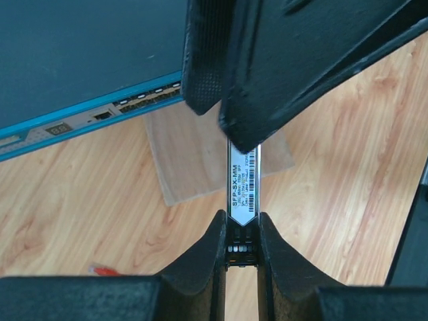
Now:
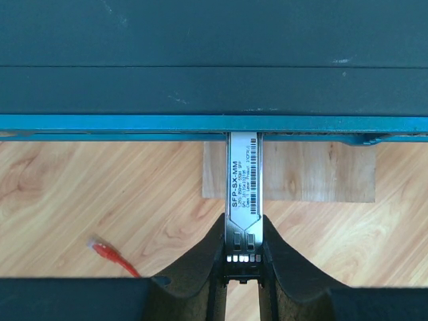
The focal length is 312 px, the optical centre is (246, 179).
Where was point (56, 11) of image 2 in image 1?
[24, 76]
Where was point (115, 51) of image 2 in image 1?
[52, 83]
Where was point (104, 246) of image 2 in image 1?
[102, 268]
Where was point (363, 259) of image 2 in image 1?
[303, 211]
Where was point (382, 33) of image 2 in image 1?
[162, 40]
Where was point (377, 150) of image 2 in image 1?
[284, 130]
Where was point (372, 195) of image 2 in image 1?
[291, 161]
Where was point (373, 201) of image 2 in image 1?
[293, 164]
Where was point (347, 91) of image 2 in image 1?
[155, 66]
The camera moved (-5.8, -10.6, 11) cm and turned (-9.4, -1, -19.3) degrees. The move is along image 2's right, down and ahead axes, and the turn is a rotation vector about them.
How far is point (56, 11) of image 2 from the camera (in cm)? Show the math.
In image 1: (24, 76)
Lens distortion: small
Corrected for the turn = (24, 76) rotated by (9.4, 1, 19.3) degrees = (71, -57)
Disparity in y = -57 − 11 = -68 px
Pixels from centre = -57 − 179 = -236 px
Depth = (focal length × move down − pixels from centre × move ahead) / disparity = (312 × (-10.6) − (-236) × 11) / (-68) = (-3307.2 − (-2596)) / (-68) = -711.2 / (-68) = 10.5 cm
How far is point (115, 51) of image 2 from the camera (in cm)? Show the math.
In image 1: (52, 83)
Lens distortion: small
Corrected for the turn = (52, 83) rotated by (9.4, 1, 19.3) degrees = (98, -39)
Disparity in y = -39 − 51 = -90 px
Pixels from centre = -39 − 179 = -218 px
Depth = (focal length × move down − pixels from centre × move ahead) / disparity = (312 × (-10.6) − (-218) × 11) / (-90) = (-3307.2 − (-2398)) / (-90) = -909.2 / (-90) = 10.1 cm
